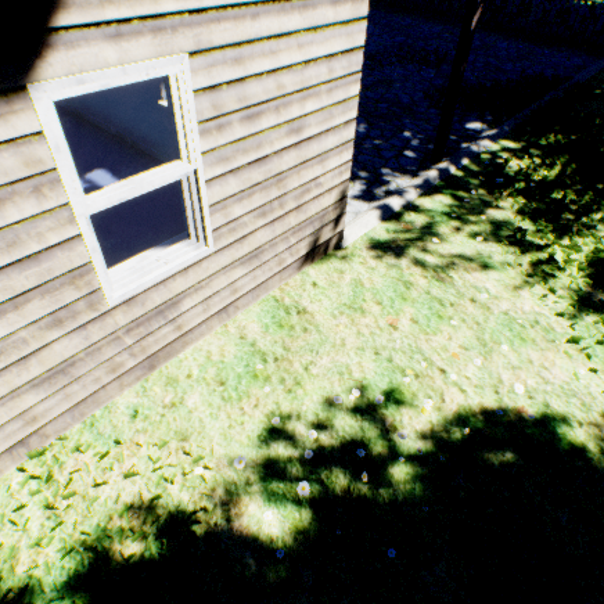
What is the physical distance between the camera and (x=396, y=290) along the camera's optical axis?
5.25m

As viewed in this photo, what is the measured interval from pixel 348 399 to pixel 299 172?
90.7 inches

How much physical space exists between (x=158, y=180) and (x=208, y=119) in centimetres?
60

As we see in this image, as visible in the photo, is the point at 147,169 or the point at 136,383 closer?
the point at 136,383

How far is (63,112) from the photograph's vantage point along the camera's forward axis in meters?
8.79

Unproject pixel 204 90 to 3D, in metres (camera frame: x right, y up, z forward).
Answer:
(-0.69, 1.51, 3.25)

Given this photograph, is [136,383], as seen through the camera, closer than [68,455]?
No

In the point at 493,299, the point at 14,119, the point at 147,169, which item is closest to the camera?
the point at 14,119

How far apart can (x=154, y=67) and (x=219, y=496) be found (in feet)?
9.95

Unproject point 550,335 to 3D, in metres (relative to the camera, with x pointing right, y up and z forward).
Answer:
(2.75, -0.38, 4.74)

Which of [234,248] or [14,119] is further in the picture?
[234,248]

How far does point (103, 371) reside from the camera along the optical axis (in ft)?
12.4

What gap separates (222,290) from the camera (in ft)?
14.7

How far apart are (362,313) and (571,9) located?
1612 cm

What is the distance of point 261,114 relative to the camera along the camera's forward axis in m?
3.76

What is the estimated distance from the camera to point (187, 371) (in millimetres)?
4281

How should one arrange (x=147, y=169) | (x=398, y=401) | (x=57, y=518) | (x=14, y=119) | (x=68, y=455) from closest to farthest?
(x=14, y=119) < (x=57, y=518) < (x=68, y=455) < (x=398, y=401) < (x=147, y=169)

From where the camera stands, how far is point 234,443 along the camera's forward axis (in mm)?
3733

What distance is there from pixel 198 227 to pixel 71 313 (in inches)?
47.9

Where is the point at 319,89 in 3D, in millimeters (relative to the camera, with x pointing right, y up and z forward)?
(169, 1972, 4156)

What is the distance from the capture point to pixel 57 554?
3.10 metres

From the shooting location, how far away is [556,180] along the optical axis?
24.4 ft

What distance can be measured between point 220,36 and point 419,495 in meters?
3.69
